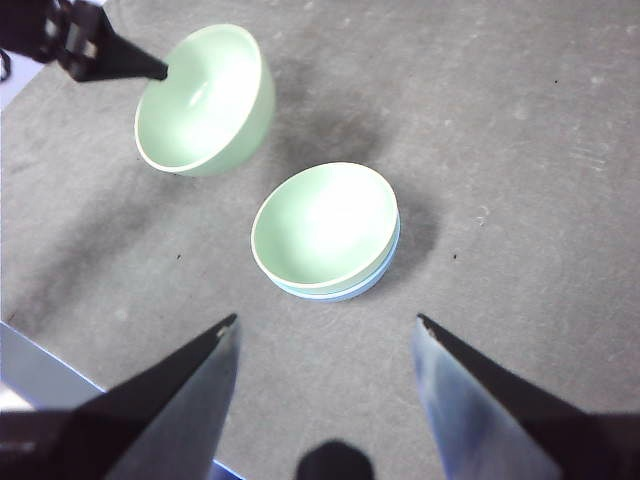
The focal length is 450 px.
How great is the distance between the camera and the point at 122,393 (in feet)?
0.277

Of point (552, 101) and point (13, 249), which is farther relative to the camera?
point (13, 249)

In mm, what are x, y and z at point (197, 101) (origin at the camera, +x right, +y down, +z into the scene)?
(-133, -140, 462)

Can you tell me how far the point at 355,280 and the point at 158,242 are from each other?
0.269 m

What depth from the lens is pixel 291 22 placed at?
2.178 feet

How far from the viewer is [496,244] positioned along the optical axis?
0.420m

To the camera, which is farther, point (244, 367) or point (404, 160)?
point (404, 160)

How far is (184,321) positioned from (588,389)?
1.214ft

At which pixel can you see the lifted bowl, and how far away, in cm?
(204, 100), 46.3 cm

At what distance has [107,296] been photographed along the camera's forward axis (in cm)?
50.8

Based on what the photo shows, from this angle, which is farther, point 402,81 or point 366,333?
point 402,81

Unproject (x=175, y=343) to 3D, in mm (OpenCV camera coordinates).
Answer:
(-155, 107, 459)

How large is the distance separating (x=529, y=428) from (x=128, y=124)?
0.683 meters

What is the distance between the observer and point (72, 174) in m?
0.623

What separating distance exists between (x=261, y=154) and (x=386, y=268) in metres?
0.242

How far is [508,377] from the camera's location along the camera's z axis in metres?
0.093

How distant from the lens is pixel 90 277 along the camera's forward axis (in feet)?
1.728

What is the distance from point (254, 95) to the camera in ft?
1.234
